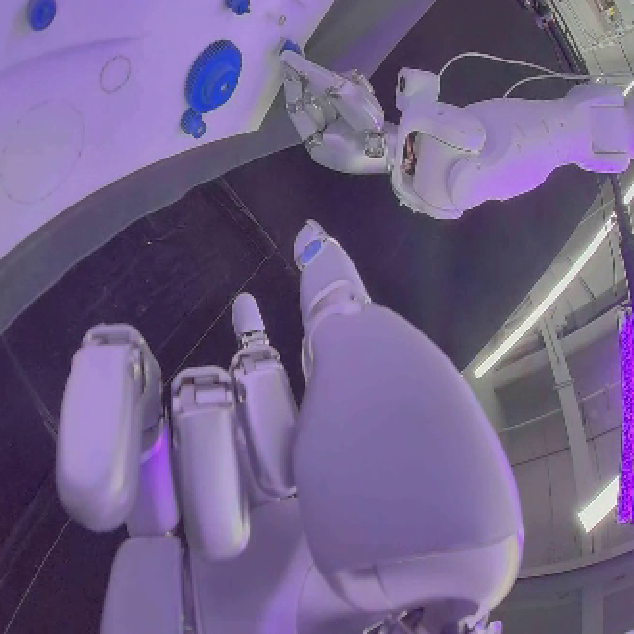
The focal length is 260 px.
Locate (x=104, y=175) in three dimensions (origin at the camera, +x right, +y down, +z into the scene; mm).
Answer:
(-172, -95, 160)

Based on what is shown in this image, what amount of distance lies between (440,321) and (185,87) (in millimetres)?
1154

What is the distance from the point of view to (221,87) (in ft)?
0.612

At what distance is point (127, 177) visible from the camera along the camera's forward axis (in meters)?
0.189

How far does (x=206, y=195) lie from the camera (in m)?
0.821

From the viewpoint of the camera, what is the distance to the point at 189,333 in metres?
0.726

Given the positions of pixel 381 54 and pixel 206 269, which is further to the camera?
pixel 206 269

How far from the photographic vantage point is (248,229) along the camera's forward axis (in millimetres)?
942

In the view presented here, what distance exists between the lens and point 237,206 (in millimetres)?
916

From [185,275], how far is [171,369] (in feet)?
0.781

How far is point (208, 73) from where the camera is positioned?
0.168 metres

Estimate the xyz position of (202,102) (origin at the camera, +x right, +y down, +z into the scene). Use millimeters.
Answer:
(-99, -151, 188)

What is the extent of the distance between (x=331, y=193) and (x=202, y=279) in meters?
0.515

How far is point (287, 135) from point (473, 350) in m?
1.143

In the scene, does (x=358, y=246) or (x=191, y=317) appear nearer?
(x=191, y=317)

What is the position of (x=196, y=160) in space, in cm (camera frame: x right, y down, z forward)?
(-14.5, -15.4, 27.8)

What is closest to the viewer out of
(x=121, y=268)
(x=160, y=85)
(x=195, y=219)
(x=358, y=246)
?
(x=160, y=85)

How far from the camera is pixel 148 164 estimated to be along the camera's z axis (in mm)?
204

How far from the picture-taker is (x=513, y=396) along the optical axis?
211.4 cm

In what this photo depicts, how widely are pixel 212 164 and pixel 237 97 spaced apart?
9.4 cm

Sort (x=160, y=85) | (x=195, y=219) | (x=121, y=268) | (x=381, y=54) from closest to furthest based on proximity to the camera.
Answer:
(x=160, y=85) → (x=381, y=54) → (x=121, y=268) → (x=195, y=219)

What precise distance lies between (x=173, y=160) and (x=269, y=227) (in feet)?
2.494

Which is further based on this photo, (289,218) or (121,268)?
(289,218)
